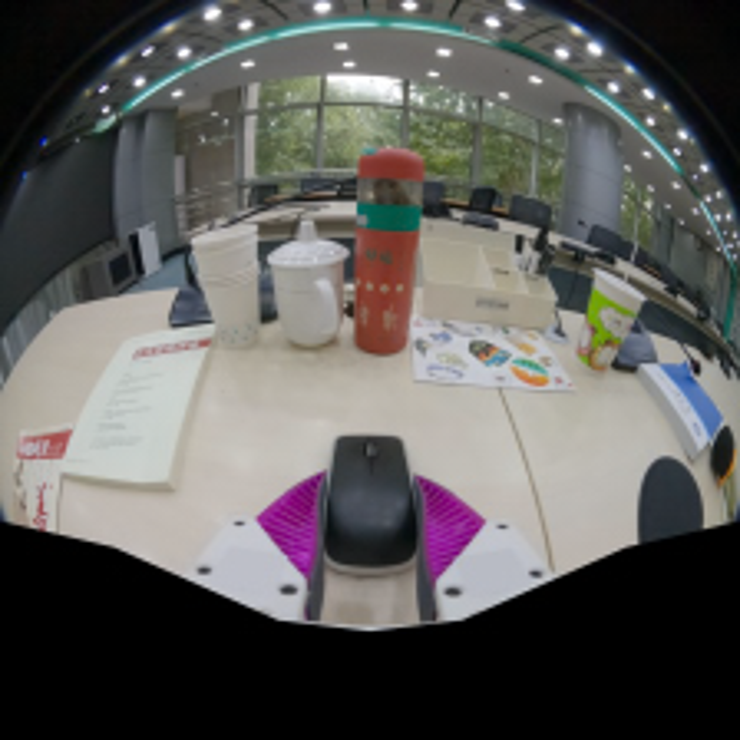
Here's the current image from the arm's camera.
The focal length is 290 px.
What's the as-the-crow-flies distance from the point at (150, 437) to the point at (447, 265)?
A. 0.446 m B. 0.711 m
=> A
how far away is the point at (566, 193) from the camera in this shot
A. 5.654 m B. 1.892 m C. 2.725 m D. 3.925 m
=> C
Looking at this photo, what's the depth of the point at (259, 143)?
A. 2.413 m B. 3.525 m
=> B
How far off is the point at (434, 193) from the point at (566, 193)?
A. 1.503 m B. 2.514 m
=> B
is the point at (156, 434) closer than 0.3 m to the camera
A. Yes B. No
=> A
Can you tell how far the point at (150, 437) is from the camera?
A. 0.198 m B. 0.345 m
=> A
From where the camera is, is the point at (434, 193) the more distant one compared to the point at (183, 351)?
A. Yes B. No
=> A
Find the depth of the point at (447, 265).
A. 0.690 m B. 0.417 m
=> B
